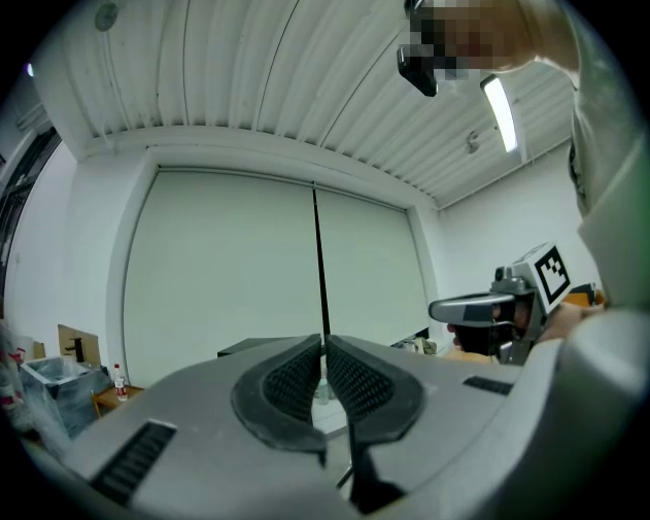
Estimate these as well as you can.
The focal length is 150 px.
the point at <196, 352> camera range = 898 millimeters.
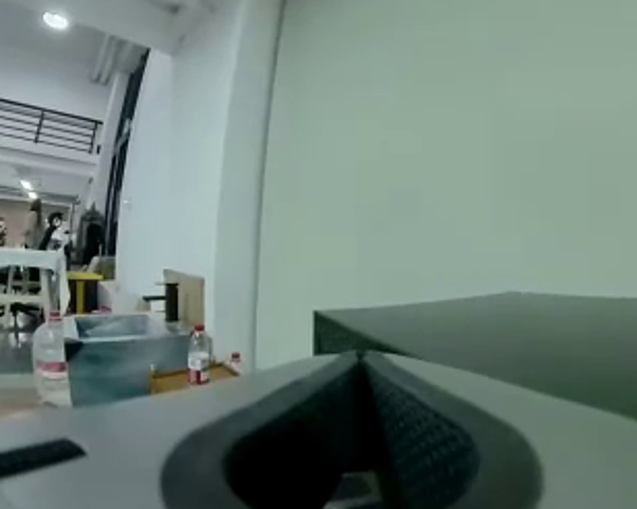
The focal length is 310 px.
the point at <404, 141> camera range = 906 millimeters.
